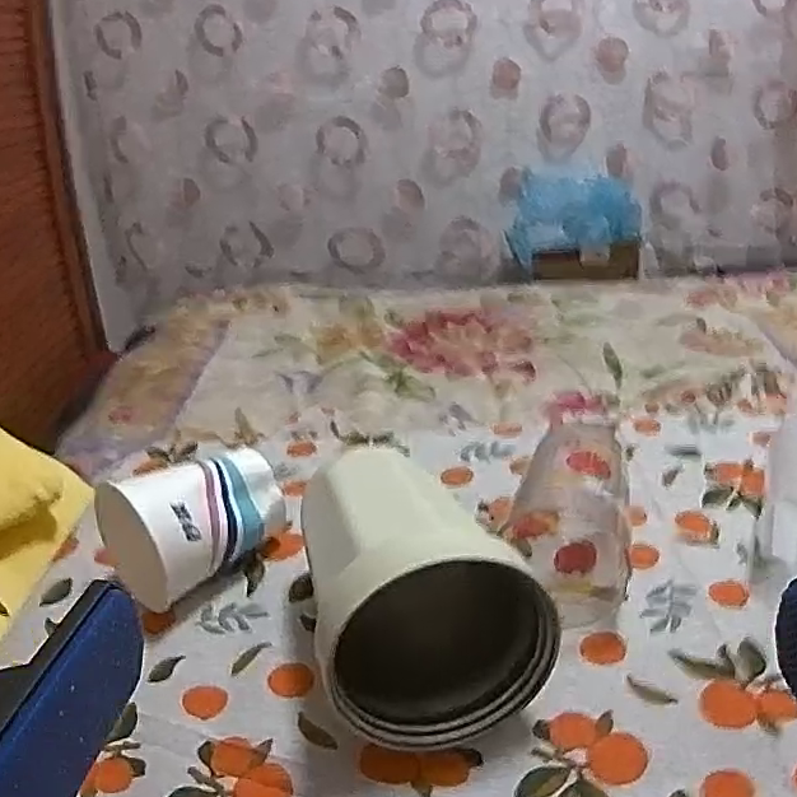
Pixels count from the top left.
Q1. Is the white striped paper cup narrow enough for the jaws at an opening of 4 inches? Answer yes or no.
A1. Yes

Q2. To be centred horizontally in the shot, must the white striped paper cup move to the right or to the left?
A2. Right

